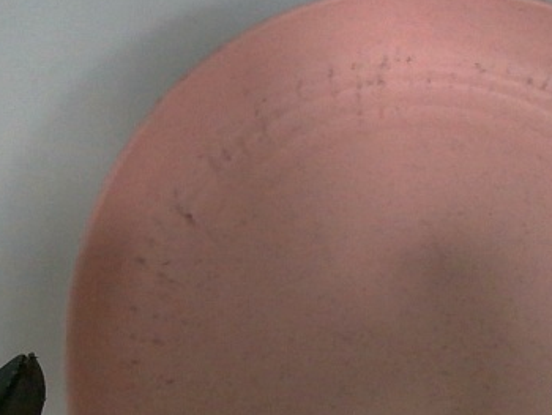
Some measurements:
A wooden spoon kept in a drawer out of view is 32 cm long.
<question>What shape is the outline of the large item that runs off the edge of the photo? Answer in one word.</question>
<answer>Round</answer>
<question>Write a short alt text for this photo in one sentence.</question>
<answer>A close-up of part of a scuffed pink plate on a pale grey surface.</answer>
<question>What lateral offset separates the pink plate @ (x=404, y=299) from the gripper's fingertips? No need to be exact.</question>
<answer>right: 5 cm</answer>
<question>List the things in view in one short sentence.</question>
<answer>There is a pink plate with dark marks, a pale grey surface and a dark object at the lower left edge.</answer>
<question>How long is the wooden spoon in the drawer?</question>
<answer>32 cm long</answer>
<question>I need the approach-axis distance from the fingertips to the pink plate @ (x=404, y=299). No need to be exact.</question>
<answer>8 cm</answer>
